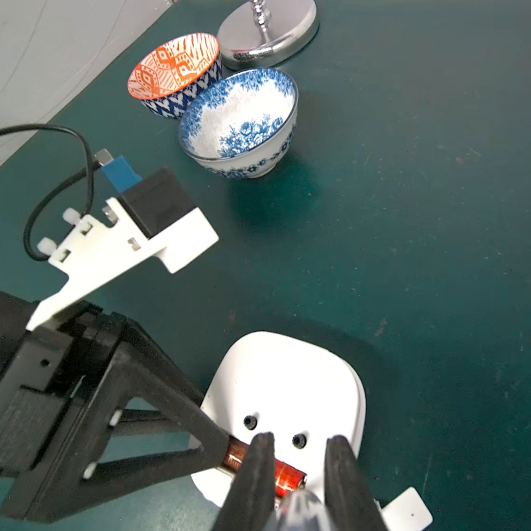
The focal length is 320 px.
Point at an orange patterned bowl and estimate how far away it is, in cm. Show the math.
Pixel: (178, 71)
Edges: (143, 105), (215, 37)
Apparent size = sqrt((215 - 143)**2 + (105 - 37)**2) = 99 px
Actual size ~ 12.2 cm
Distance = focal length * actual size / apparent size = 320 * 12.2 / 99 = 39.4 cm
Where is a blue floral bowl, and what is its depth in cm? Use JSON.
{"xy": [238, 124], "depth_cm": 34.2}
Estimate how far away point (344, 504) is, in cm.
6.5
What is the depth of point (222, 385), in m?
0.20
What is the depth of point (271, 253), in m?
0.28
